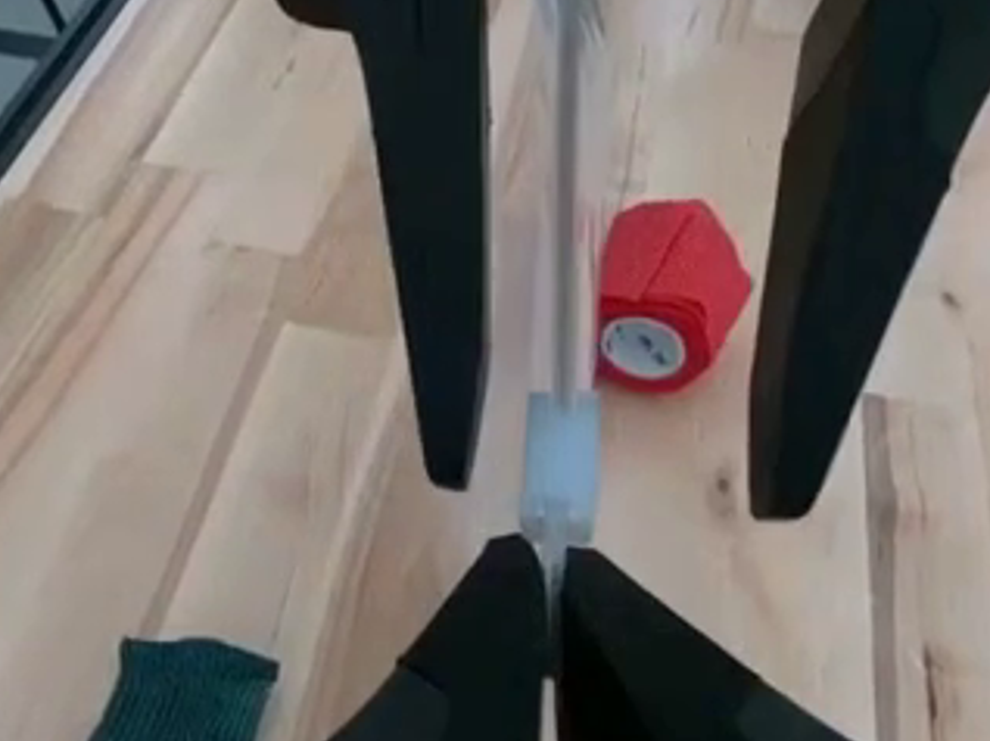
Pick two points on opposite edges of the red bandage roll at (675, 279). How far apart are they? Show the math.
Real span: about 6.5 cm
Opposite edges: (675, 203), (675, 387)
Span in the image = 387 - 203 = 184 px
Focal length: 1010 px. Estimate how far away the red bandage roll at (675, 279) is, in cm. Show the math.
Distance = focal length * real span / span in the image = 1010 * 6.5 / 184 = 35.7 cm
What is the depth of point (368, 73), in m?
0.10
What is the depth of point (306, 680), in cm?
30.6
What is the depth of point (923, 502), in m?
0.35
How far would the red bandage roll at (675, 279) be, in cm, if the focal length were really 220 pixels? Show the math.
Distance = focal length * real span / span in the image = 220 * 6.5 / 184 = 7.8 cm
